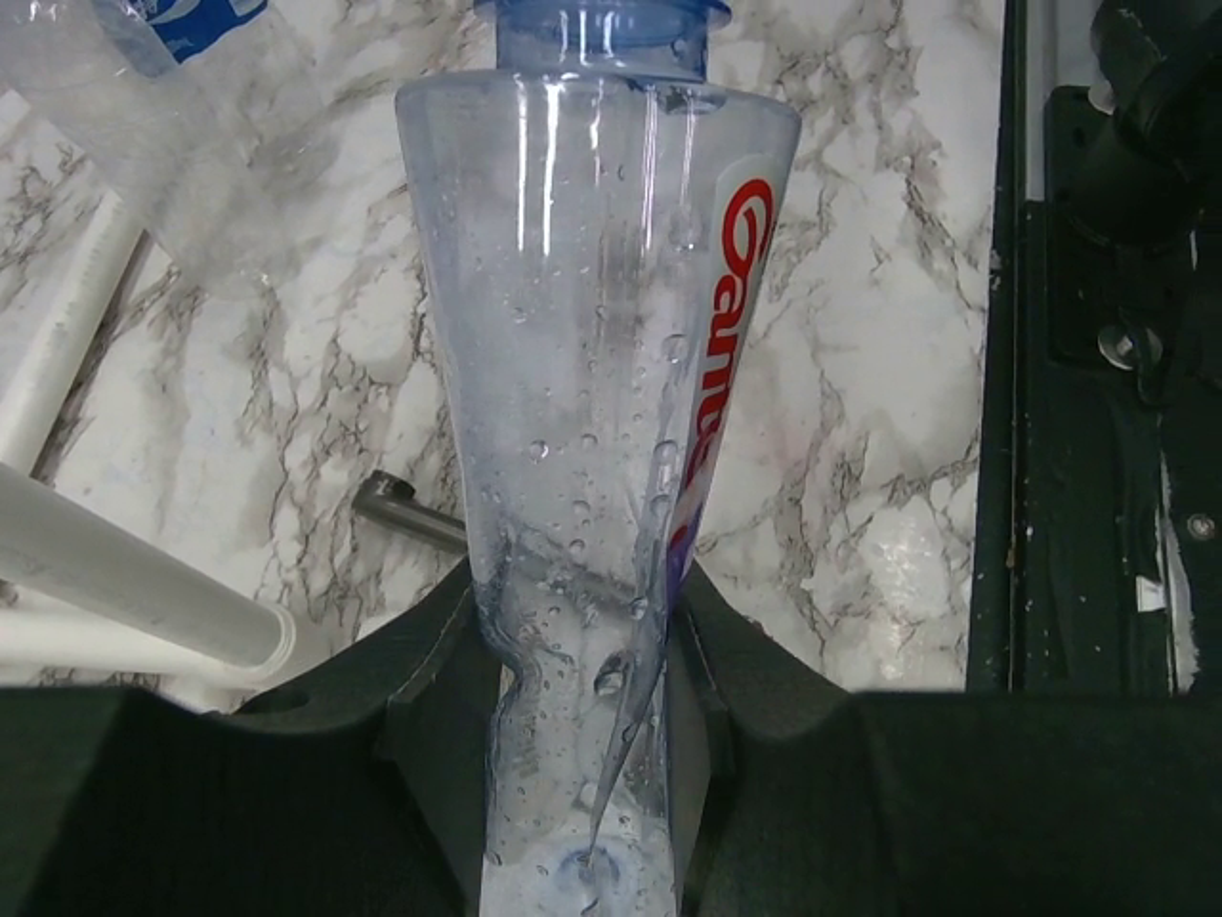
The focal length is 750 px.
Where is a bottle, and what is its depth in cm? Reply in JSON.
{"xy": [90, 67], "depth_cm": 31.7}
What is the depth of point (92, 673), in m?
0.357
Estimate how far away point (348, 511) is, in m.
0.384
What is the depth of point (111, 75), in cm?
32.4
